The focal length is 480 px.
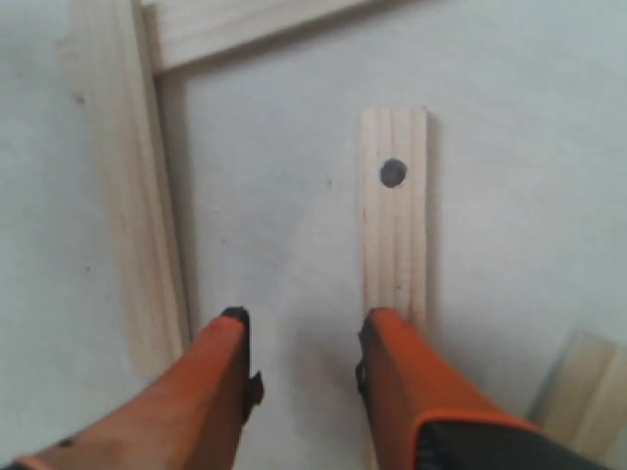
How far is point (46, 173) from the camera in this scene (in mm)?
147

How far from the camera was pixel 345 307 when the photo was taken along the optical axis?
0.137 meters

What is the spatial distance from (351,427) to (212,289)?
2.23 inches

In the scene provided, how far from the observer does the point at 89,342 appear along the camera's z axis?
14.9 cm

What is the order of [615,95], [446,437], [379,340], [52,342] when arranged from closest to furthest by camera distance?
1. [446,437]
2. [379,340]
3. [615,95]
4. [52,342]

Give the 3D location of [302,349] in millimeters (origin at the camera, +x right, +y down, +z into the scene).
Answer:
(-3, 39, 140)

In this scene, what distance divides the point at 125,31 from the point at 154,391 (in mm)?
95

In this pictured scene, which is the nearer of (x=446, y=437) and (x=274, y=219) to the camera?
(x=446, y=437)

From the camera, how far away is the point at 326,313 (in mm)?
138

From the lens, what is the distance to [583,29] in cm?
12.4

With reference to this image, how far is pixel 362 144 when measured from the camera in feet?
0.430

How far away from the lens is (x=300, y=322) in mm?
139

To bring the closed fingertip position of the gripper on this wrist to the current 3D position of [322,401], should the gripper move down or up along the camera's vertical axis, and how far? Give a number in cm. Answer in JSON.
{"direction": "down", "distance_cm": 2.2}

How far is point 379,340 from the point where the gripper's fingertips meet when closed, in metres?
0.025

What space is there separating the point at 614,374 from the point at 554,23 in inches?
3.70

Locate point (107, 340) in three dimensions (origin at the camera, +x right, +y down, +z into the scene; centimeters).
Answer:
(-6.2, 3.8, 14.8)

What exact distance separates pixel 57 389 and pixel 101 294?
3.5cm

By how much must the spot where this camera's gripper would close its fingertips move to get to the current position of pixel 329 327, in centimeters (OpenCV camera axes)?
(0.6, 0.1, 1.8)

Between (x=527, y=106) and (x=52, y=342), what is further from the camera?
(x=52, y=342)

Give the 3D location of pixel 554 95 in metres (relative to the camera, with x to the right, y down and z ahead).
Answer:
(0.062, -0.031, 0.126)

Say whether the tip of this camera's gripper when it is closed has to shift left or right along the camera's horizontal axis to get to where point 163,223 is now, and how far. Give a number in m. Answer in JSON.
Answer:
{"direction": "left", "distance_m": 0.041}

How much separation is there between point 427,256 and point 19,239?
12.3 centimetres

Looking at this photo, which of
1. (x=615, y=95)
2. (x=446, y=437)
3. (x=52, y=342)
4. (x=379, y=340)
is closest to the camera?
(x=446, y=437)

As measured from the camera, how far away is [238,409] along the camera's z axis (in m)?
0.103

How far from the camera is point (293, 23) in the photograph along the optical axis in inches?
5.06

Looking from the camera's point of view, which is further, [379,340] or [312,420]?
[312,420]

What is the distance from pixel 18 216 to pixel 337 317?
10.2cm
